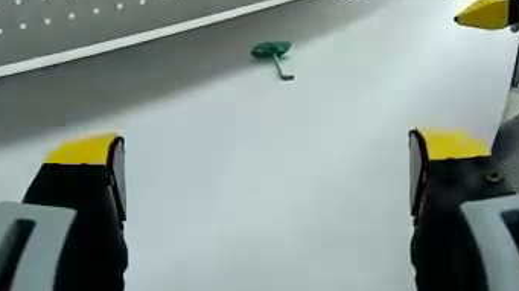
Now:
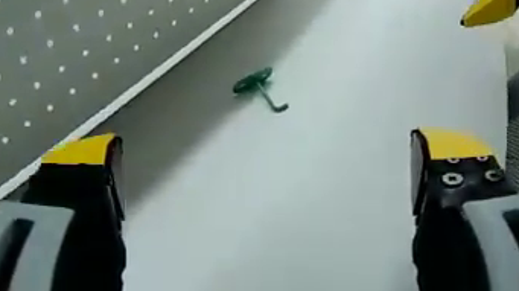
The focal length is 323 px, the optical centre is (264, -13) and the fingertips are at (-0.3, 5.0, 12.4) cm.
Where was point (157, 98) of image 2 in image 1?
[179, 43]
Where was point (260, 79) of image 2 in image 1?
[277, 52]
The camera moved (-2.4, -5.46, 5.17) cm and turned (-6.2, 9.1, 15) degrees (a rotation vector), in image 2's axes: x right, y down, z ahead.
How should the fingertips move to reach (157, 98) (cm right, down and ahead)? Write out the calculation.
Same point in image 1: (179, 43)
Lens distortion: too large to triangulate
Estimated depth ≈ 29.4 cm
Right of the camera ≈ -10.6 cm
Down from the camera ≈ 11.0 cm
Offset = (right, down, depth) − fingertips = (-10.6, 11.0, 29.4) − (-0.3, 5.0, 12.4) = (-10.3, 6.0, 17.0) cm
Between the fingers? no
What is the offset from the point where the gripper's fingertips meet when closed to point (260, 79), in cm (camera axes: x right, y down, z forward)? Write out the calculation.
Same point in image 1: (277, 52)
Lens distortion: small
Corrected for the turn = (277, 52) rotated by (6.2, -9.1, -15) degrees = (238, 18)
Disparity in y = 18 − 79 = -61 px
Pixels from centre = 18 − (-13) = 31 px
Depth = (focal length × move down − pixels from centre × move ahead) ÷ disparity = (323 × (-5.46) − 31 × 5.17) ÷ (-61) = (-1763.58 − 160.27) ÷ (-61) = -1923.85 ÷ (-61) = 31.5 cm
Right of the camera ≈ -0.4 cm
Down from the camera ≈ 9.3 cm
Offset = (right, down, depth) − fingertips = (-0.4, 9.3, 31.5) − (-0.3, 5.0, 12.4) = (-0.1, 4.3, 19.1) cm
Between the fingers? no
